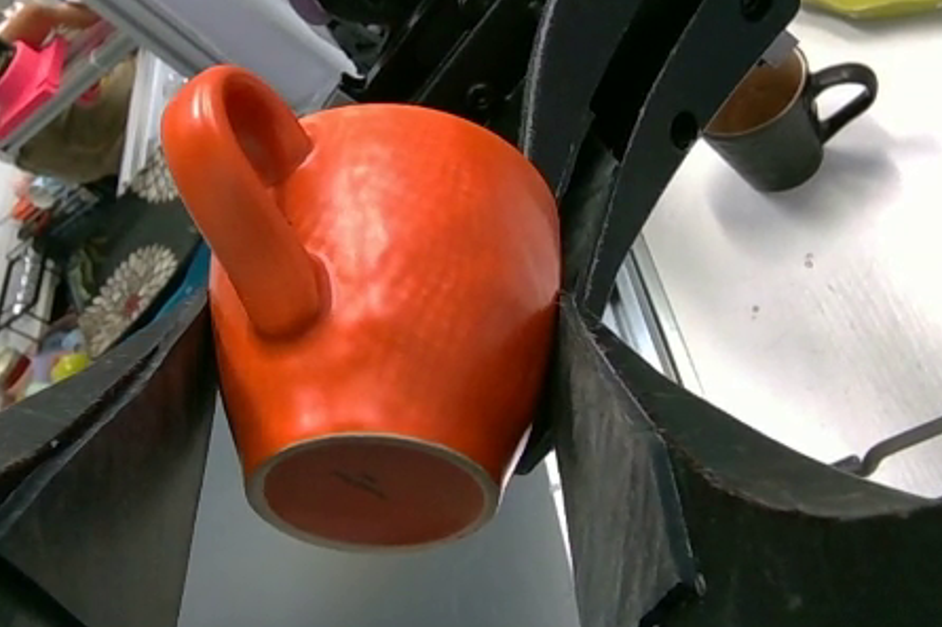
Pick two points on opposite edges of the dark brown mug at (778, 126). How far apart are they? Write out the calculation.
Physical span ≈ 7.4 cm
Edges: (740, 174), (827, 67)
Span in pixels = √((827 - 740)² + (174 - 67)²) = 138 px
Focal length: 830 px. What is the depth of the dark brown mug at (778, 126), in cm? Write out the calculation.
Depth = focal length · physical span / span in pixels = 830 · 7.4 / 138 = 44.5 cm
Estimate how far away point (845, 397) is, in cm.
42.5
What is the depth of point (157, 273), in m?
0.834
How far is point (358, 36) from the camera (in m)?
0.323
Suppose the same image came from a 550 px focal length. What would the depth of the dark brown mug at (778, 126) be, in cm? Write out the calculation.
Depth = focal length · physical span / span in pixels = 550 · 7.4 / 138 = 29.5 cm
